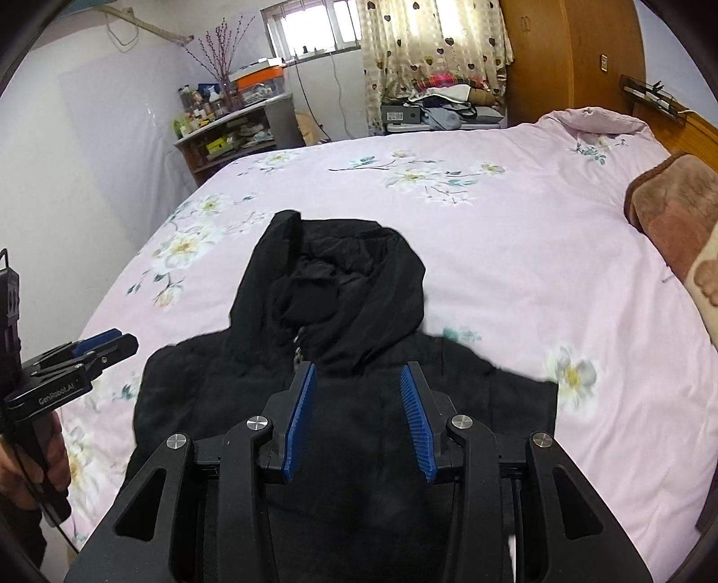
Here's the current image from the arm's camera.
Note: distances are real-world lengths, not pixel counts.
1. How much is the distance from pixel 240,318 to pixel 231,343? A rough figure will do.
4cm
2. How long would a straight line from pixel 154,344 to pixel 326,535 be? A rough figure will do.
43cm
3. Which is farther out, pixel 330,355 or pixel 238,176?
Pixel 238,176
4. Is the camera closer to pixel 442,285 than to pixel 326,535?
No
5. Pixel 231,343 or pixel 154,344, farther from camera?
Pixel 154,344
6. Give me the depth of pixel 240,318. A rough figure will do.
35cm
